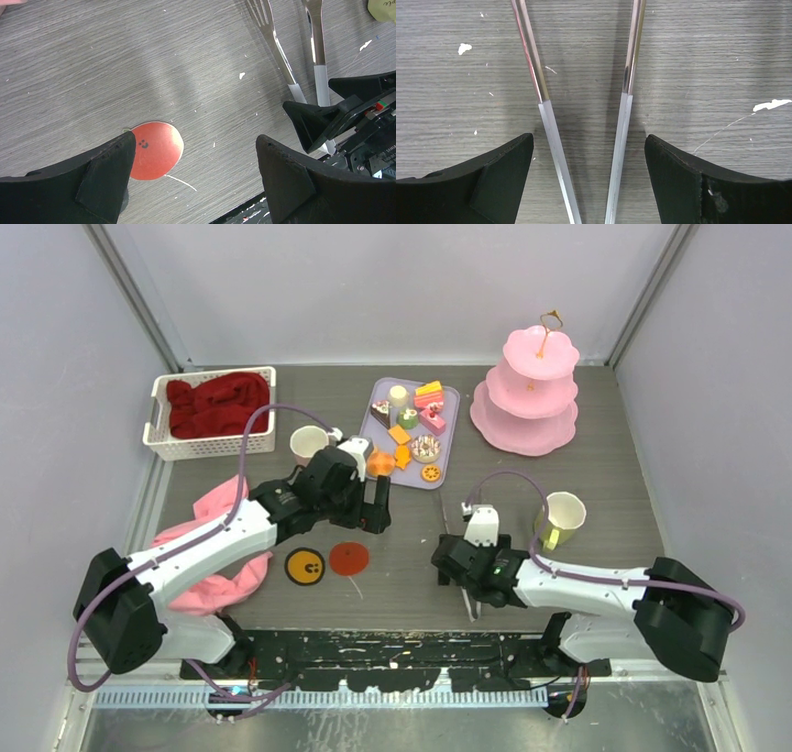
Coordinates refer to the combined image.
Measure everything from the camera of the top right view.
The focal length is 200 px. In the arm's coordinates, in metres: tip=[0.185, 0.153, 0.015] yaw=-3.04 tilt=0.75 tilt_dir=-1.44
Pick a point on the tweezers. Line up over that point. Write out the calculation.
Tweezers: pixel (537, 69)
Going straight down, the gripper lands at: (587, 136)
Error right in the picture ≈ -0.038 m
Error up in the picture ≈ 0.050 m
Picture right, in the arm's axes = (cos(yaw), sin(yaw)) = (cos(-3.04), sin(-3.04)) = (-0.995, -0.101)
Picture up, in the arm's axes = (-sin(yaw), cos(yaw)) = (0.101, -0.995)
Move = error right · picture right + error up · picture up = -0.038 · (-0.995, -0.101) + 0.050 · (0.101, -0.995) = (0.043, -0.046) m
Target = tip + move = (0.185, 0.153) + (0.043, -0.046) = (0.228, 0.107) m
Length of the move = √(0.043² + (-0.046)²) = 0.063 m
Lined up to begin with (within 0.02 m)? 0.063 ≥ 0.02, so no
